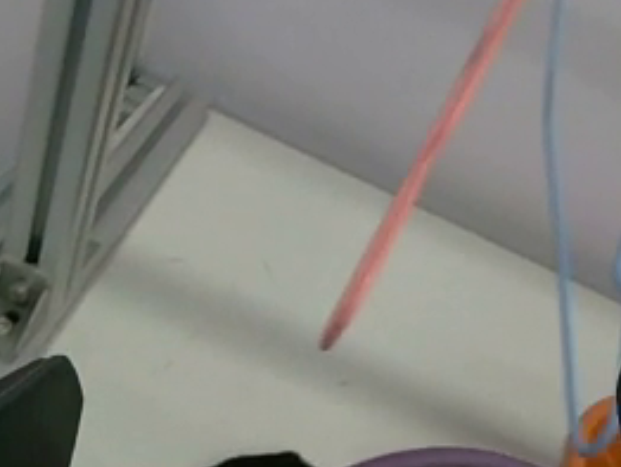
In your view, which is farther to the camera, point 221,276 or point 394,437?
point 221,276

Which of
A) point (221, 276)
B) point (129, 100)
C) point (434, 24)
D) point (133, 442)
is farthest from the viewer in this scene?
point (129, 100)

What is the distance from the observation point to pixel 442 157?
88.8 cm

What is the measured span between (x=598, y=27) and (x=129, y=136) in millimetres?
401

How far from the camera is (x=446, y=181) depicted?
2.957 ft

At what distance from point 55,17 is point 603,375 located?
55.8cm

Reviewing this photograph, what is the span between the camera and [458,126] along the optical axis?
86.6 centimetres

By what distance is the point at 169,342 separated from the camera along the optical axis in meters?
0.662

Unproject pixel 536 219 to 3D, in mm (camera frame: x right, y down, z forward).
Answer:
(221, -13, 898)

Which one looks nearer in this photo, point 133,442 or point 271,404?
point 133,442

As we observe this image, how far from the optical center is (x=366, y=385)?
0.694 m

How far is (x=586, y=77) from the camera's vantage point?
31.77 inches

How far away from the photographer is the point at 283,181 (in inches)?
33.43

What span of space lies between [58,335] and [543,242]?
0.491m

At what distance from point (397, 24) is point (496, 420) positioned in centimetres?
35.6

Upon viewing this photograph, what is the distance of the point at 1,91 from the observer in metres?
0.711

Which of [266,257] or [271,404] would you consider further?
[266,257]

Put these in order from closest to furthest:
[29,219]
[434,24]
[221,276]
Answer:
[29,219] < [221,276] < [434,24]

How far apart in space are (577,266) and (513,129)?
163 mm

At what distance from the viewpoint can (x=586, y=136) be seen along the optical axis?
2.748 feet

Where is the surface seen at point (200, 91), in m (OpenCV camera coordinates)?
(-0.107, -0.139, 0.928)

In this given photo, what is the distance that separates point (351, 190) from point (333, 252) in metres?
0.099

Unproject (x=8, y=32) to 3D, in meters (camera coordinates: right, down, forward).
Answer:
(-0.215, -0.143, 0.678)
